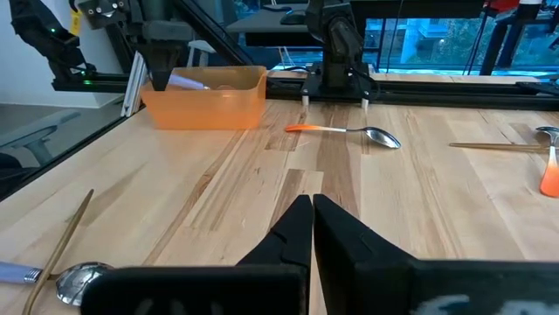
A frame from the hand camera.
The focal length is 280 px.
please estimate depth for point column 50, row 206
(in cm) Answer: 31.5 centimeters.
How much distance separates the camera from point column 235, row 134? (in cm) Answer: 44.4 centimeters.
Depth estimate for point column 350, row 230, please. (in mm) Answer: 74 millimeters.
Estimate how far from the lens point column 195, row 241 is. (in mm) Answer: 267 millimeters.
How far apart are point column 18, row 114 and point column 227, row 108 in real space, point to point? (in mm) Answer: 3073 millimeters.
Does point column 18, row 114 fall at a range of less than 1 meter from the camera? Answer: No.
